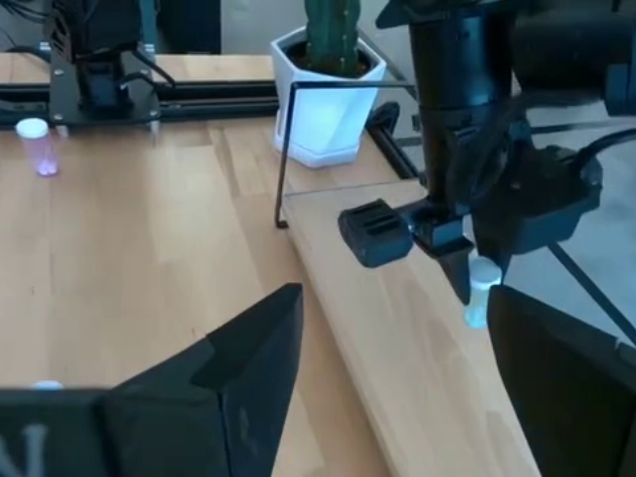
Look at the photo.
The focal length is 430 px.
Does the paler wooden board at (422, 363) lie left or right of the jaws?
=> Right.
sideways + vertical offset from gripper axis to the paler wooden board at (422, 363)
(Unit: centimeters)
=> Right 4.8 centimeters, down 18.3 centimeters.
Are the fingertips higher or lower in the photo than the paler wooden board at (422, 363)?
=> Higher.
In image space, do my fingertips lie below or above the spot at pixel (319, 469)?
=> Above.
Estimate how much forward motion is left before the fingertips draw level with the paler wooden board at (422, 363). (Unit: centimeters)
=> 21.5 centimeters.
